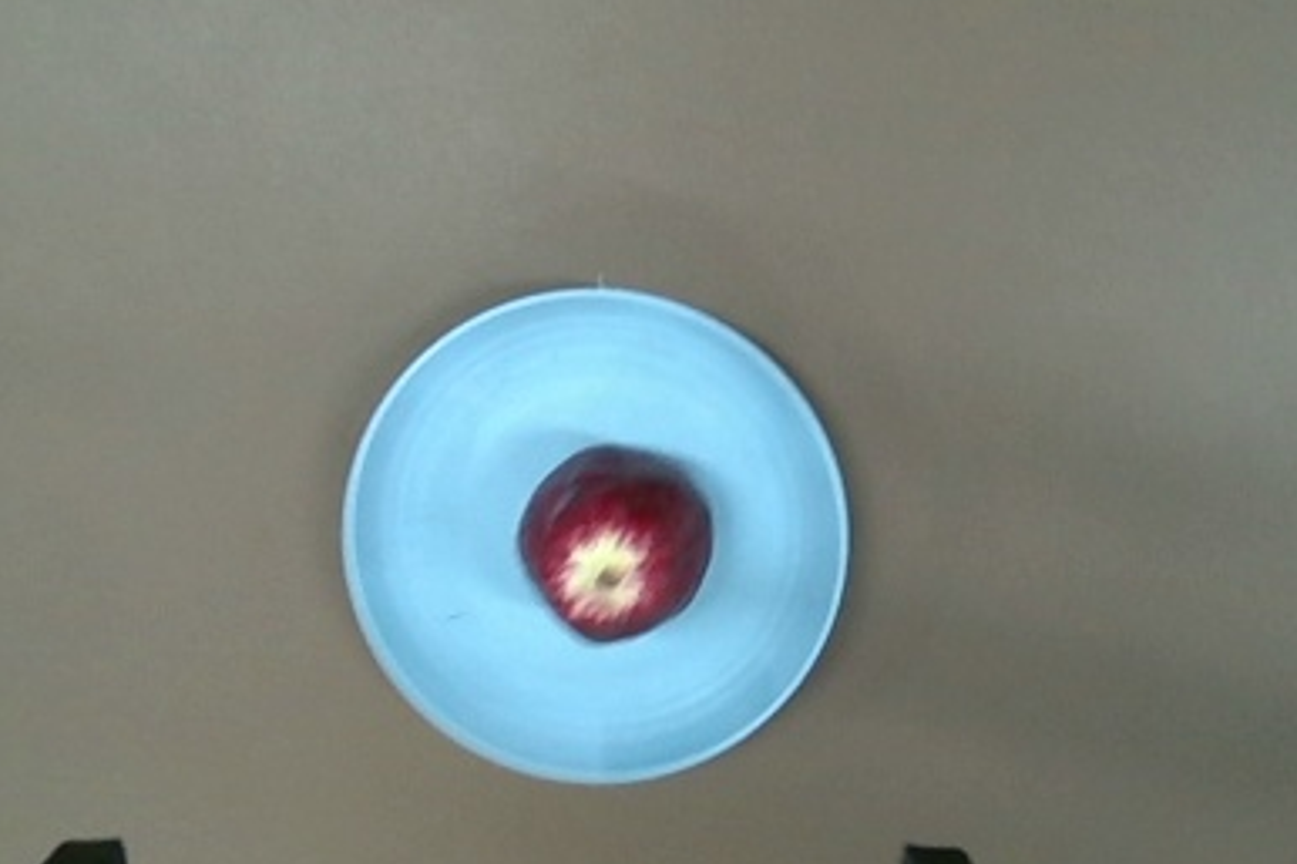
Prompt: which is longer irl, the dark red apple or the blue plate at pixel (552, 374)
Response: the blue plate

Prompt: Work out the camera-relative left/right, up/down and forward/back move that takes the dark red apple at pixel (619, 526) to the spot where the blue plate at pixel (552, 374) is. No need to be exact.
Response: left 26mm, up 56mm, forward 71mm

